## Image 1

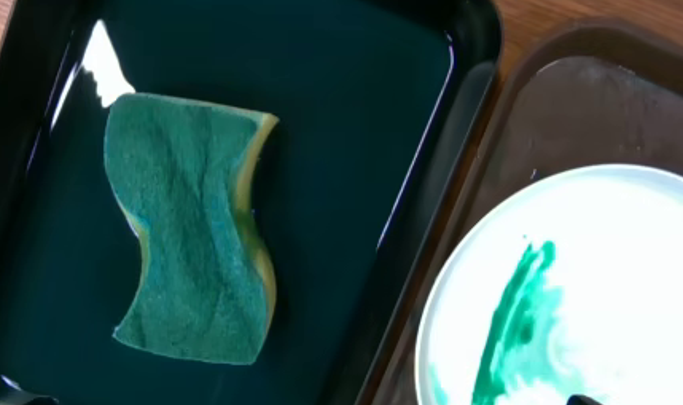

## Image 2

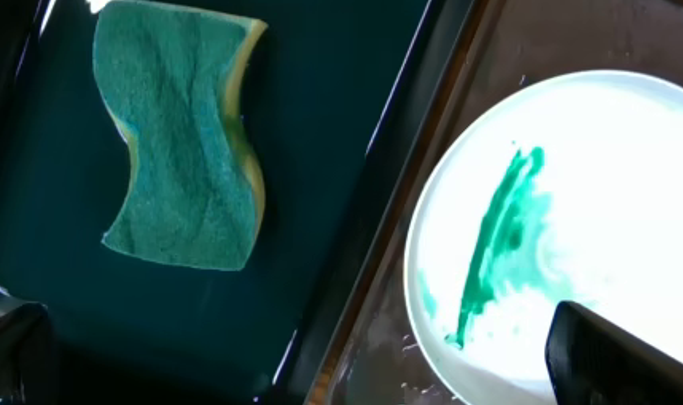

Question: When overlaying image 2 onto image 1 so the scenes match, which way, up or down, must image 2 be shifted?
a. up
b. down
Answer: b. down

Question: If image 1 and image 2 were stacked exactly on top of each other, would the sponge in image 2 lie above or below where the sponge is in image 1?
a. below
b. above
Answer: b. above

